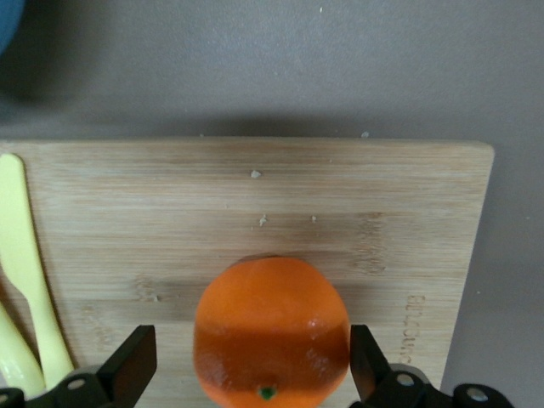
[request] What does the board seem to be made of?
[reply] The board seems to be made of wood or bamboo.
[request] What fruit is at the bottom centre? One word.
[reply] Orange
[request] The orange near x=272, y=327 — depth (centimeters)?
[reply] 13.2
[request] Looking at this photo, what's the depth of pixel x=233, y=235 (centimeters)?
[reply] 17.2
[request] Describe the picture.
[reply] A round orange fruit and pale yellow-green utensils rest on a light wooden board on a grey surface, with dark gripper fingers at the bottom edge and part of a blue object in the top left corner.
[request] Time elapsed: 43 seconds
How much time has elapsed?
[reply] 43 seconds have elapsed.
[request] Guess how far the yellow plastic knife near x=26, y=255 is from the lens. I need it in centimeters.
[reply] 17.5
